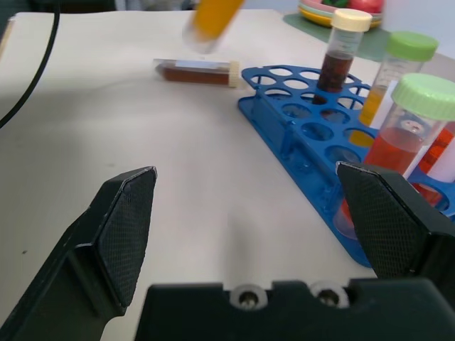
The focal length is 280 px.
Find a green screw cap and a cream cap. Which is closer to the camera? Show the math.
Green screw cap: pixel (413, 46), depth ≈ 20.0 cm
Cream cap: pixel (352, 20), depth ≈ 24.9 cm
Depths: 20.0 < 24.9
Answer: green screw cap
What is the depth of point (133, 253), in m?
0.077
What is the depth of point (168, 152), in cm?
26.3
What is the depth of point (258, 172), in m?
0.251
